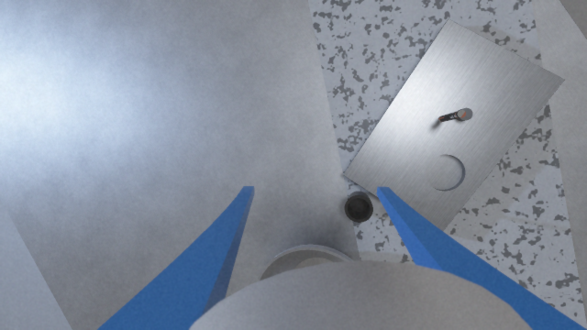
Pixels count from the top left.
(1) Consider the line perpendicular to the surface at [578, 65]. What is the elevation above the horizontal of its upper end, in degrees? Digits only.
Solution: 90
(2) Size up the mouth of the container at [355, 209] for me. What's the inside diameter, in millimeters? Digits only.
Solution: 27
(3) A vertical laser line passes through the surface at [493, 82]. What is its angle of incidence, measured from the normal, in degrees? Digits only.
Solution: 0
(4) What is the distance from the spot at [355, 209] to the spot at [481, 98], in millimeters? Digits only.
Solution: 196
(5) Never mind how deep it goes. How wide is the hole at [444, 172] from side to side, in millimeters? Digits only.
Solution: 44
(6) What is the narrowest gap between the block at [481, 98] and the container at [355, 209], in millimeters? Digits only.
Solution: 6
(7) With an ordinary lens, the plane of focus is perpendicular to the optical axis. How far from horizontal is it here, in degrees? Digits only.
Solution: 14
